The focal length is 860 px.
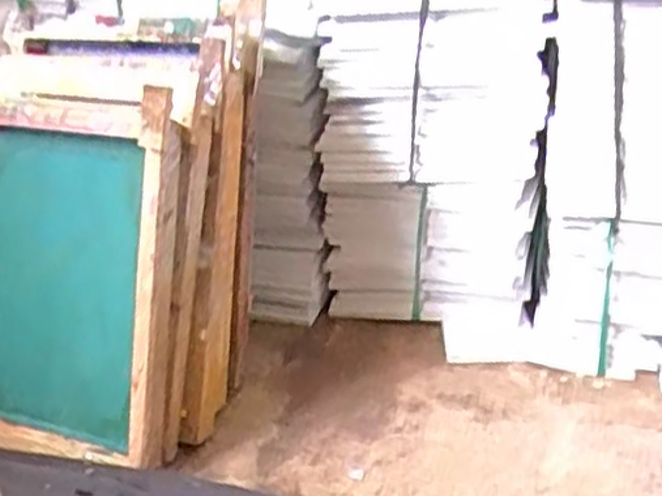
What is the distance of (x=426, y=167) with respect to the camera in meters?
1.04

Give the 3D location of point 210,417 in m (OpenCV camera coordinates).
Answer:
(-0.134, 0.189, 0.965)

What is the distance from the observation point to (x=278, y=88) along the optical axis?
103.8 centimetres

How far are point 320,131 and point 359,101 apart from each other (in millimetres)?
77

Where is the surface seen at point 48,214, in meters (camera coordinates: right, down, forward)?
(-0.300, -0.035, 0.920)

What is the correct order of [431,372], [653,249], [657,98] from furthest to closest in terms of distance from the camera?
[431,372], [653,249], [657,98]

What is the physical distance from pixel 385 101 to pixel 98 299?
0.38 m

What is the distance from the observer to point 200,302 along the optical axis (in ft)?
3.04

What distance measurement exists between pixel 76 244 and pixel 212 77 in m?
0.23

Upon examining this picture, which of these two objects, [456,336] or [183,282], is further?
[456,336]

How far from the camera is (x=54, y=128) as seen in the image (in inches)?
34.37

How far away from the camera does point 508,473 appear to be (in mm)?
902

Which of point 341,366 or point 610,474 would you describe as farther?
point 341,366

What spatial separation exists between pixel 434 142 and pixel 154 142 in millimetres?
343

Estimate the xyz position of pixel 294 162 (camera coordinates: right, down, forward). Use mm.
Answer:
(-46, -107, 1080)

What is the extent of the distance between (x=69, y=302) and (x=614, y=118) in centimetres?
60.3

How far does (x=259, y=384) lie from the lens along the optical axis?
1.01 metres

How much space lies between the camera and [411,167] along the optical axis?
3.419 ft

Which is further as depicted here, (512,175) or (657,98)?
(512,175)

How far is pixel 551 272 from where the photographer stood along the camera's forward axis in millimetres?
1081

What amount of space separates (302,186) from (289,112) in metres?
0.10

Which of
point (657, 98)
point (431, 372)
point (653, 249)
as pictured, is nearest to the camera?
point (657, 98)

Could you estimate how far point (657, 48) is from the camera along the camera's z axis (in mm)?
821
